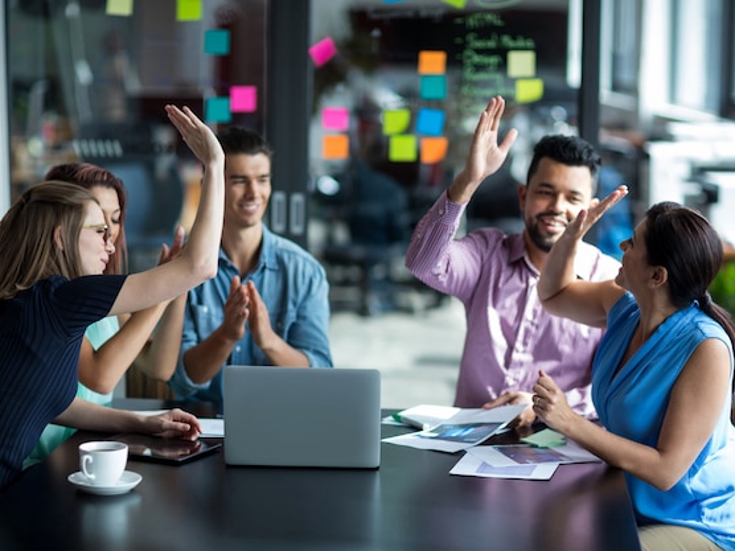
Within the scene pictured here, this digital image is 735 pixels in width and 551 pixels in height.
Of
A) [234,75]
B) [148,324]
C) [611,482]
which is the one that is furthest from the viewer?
[234,75]

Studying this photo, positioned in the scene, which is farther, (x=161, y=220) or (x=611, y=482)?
(x=161, y=220)

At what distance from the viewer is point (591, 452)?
2.22m

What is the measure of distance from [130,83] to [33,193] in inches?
92.5

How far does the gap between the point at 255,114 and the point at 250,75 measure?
0.15 meters

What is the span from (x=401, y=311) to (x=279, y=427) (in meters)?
3.60

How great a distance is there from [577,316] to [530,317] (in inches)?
10.1

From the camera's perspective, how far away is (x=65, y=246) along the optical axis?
7.46ft

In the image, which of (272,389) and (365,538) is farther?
(272,389)

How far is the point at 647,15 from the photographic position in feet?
30.7

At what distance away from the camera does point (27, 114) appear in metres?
4.53

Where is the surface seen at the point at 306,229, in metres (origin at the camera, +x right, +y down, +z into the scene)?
(-0.24, -0.18, 4.32)

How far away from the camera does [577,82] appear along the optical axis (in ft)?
13.9

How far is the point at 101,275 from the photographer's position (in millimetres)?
2162

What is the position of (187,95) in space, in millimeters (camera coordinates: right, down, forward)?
(-731, -728, 4448)

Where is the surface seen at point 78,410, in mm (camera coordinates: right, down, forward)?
(-646, 301, 2454)

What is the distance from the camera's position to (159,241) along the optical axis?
4556 mm

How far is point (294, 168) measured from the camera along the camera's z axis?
4.35 m

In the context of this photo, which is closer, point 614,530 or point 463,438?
point 614,530

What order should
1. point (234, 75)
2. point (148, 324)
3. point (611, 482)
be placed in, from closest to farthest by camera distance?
point (611, 482), point (148, 324), point (234, 75)

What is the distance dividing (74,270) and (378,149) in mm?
2461

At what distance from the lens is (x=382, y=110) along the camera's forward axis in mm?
4508

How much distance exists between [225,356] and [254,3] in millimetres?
2009
